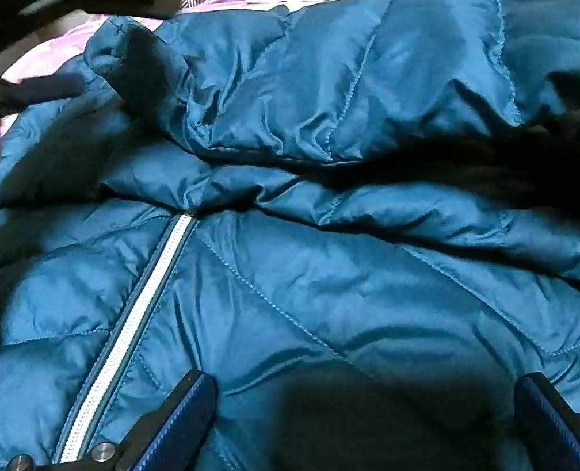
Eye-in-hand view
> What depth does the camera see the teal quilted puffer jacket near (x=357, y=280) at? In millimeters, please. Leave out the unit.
113
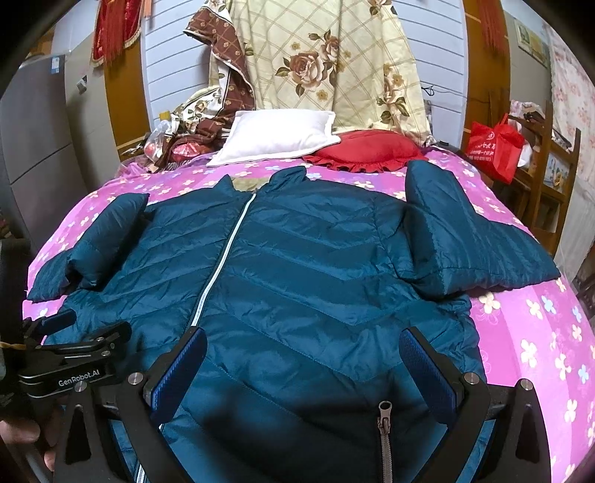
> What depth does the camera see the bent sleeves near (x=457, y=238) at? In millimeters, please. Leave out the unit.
209
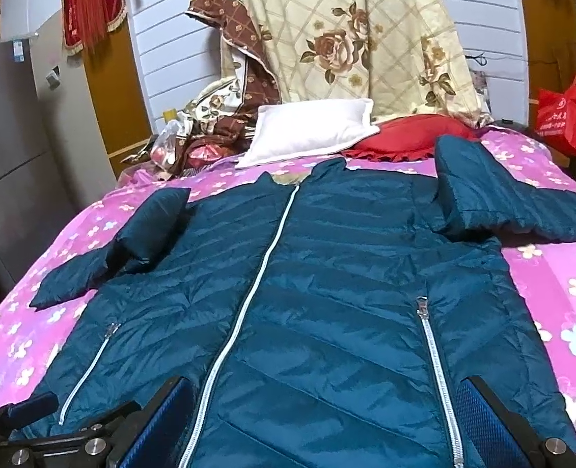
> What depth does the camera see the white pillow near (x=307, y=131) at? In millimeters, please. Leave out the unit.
925
